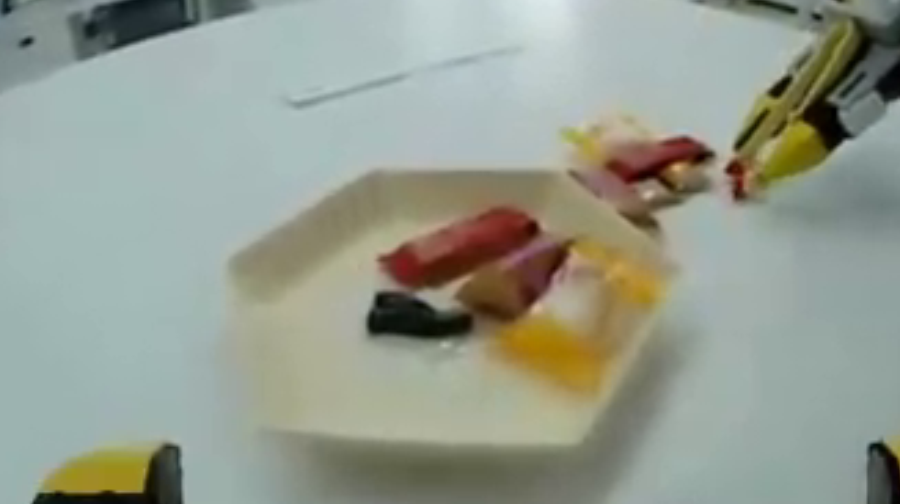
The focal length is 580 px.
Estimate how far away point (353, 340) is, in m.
0.261
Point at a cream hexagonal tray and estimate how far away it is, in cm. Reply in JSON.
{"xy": [334, 384], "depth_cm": 23.5}
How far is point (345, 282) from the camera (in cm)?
29.9
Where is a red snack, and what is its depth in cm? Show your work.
Pixel: (485, 235)
Endpoints: (391, 276), (532, 221)
Span in pixels = √((532 - 391)² + (276 - 221)²) = 151 px
True span ≈ 8.4 cm
Distance from the camera = focal length · true span / span in pixels = 580 · 8.4 / 151 = 32.3 cm
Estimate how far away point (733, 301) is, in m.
0.293
